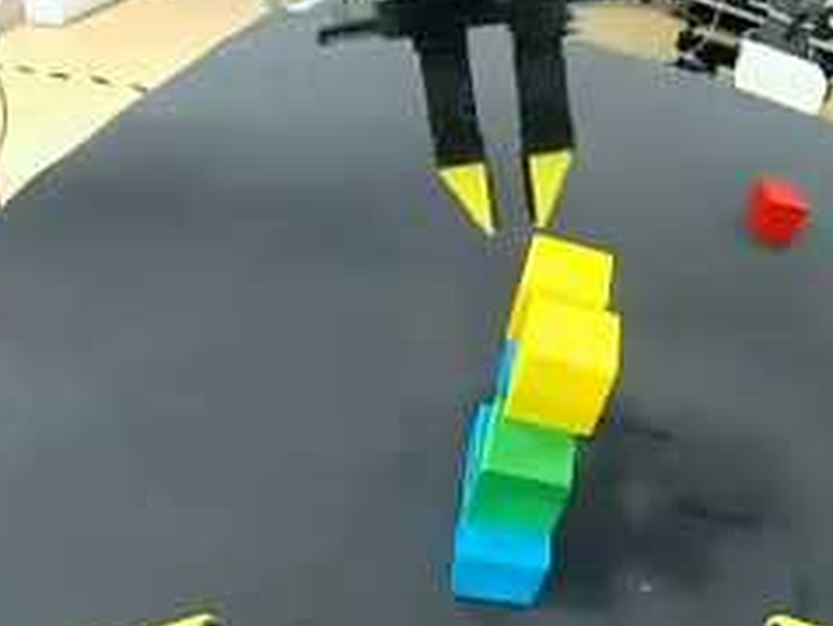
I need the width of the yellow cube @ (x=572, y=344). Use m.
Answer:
0.031
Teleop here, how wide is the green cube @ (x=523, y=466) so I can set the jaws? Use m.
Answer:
0.031
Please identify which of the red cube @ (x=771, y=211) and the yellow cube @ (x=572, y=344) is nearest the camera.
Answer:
yellow cube
